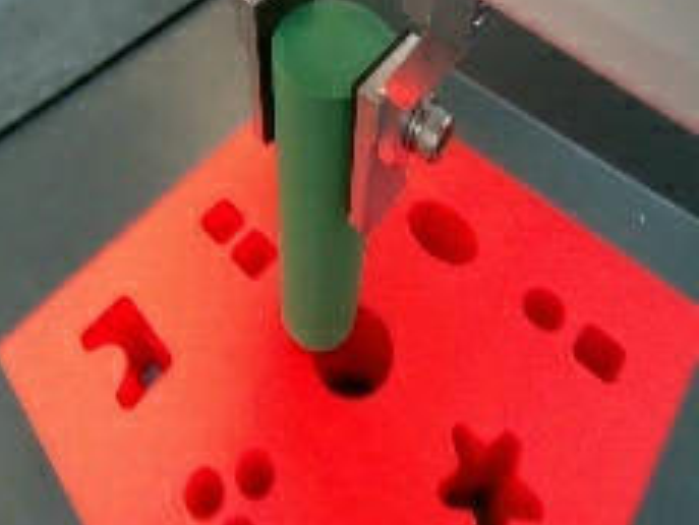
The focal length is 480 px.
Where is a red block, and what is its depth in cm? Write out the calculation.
Position in the image: (474, 465)
Opposite edges: (16, 389), (685, 389)
Apparent size = 685 - 16 = 669 px
Real size: about 27.9 cm
Distance from the camera = focal length * real size / apparent size = 480 * 27.9 / 669 = 20.0 cm
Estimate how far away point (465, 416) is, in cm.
18.9
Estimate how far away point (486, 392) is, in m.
0.19
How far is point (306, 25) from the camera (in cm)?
12.7
